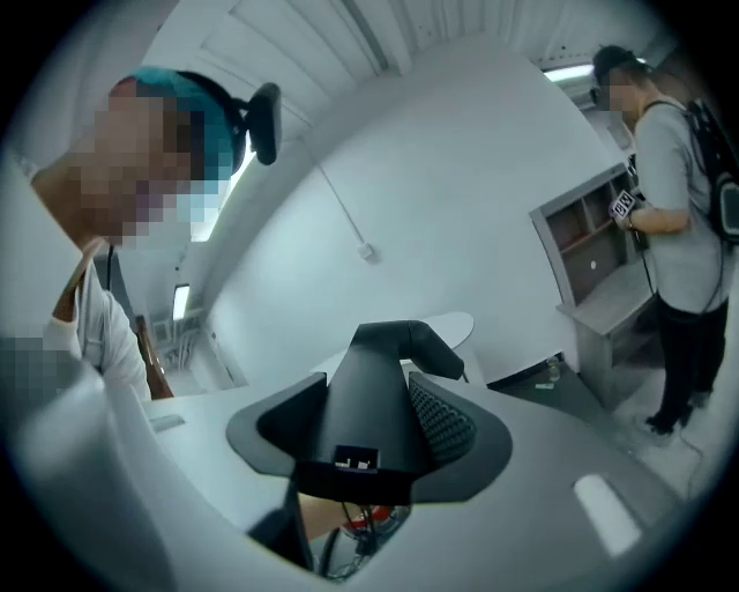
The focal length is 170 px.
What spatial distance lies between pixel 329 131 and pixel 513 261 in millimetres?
1707

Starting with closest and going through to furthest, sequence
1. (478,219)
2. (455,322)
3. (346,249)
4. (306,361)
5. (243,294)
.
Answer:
1. (455,322)
2. (478,219)
3. (346,249)
4. (306,361)
5. (243,294)

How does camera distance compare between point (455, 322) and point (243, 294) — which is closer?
point (455, 322)

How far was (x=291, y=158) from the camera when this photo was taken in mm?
1345

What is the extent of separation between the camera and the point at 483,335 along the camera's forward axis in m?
1.042

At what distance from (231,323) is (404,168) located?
322.9 cm

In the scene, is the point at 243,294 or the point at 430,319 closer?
the point at 430,319

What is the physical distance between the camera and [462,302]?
1060 millimetres

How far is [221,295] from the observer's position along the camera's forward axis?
2.428m

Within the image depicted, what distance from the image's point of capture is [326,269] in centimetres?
143.0

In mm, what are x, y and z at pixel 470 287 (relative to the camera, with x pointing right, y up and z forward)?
(635, 21, 1024)

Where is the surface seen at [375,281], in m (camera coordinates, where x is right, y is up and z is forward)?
(0.039, 0.066, 1.273)

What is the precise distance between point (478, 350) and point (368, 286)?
920 mm

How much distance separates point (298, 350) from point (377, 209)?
1.652 metres

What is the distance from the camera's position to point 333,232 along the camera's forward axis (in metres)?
1.332

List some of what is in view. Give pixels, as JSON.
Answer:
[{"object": "nozzle", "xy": [372, 387]}]

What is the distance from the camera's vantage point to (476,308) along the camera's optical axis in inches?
40.57

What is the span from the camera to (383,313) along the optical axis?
4.267ft
